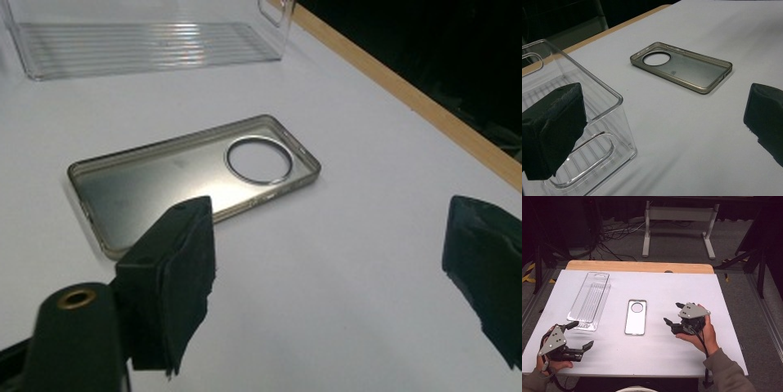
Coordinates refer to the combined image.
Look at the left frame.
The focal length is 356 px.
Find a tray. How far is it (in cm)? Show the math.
Position in the image: (149, 38)
Edges: (13, 40), (285, 40)
Span in the image = 285 - 13 = 272 px
True span ≈ 25.5 cm
Depth = focal length · true span / span in the image = 356 · 25.5 / 272 = 33.4 cm
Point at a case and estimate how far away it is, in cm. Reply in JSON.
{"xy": [190, 178], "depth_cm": 25.7}
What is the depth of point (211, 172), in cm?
26.7
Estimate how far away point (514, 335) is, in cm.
7.2
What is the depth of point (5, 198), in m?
0.210
